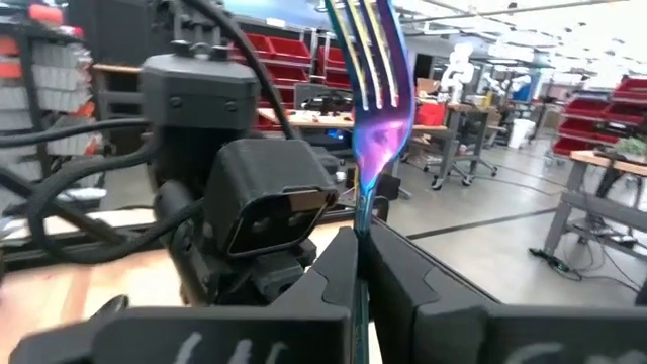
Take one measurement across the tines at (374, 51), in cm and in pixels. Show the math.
Real size ≈ 1.9 cm
Endpoints: (345, 60), (404, 43)
Size in the image = √((404 − 345)² + (60 − 43)²) = 61 px
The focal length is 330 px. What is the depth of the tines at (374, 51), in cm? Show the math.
Distance from the camera = focal length × real size / size in the image = 330 × 1.9 / 61 = 10.3 cm
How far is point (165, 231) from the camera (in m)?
0.190
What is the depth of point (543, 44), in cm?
469.2
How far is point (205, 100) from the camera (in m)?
0.170
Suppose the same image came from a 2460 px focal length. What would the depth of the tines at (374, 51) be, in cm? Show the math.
Distance from the camera = focal length × real size / size in the image = 2460 × 1.9 / 61 = 76.6 cm
